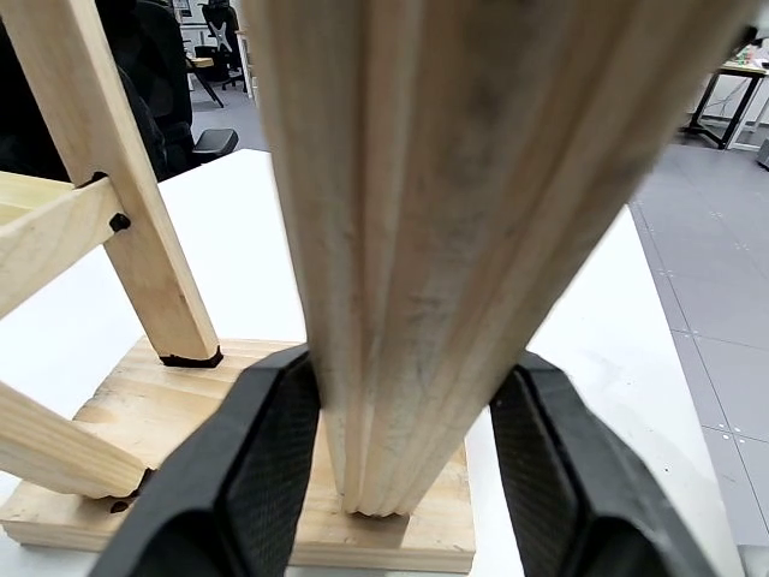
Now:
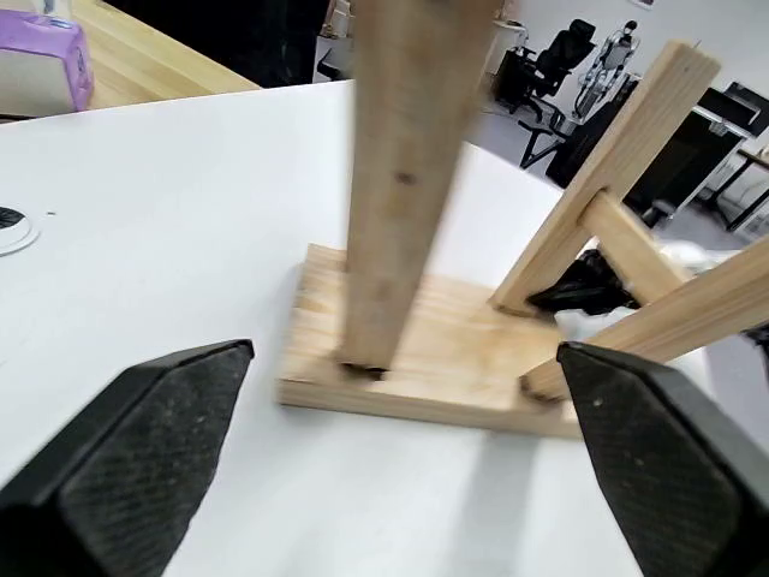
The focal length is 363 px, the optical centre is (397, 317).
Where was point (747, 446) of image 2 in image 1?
on the gripper
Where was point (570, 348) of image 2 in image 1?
on the gripper
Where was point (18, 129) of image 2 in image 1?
out of view
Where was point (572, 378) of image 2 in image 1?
on the gripper
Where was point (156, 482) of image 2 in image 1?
on the gripper
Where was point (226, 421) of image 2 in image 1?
on the gripper
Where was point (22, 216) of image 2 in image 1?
out of view
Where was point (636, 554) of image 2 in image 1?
on the gripper
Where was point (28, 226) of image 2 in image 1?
out of view
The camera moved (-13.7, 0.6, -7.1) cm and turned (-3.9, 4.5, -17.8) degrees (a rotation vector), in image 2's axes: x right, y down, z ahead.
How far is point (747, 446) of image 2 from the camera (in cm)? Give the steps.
In image 1: it moves with the camera, so can't triangulate
Depth by eye ≈ 5.3 cm
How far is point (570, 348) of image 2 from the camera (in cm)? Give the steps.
In image 1: it moves with the camera, so can't triangulate
Depth by eye ≈ 9.3 cm
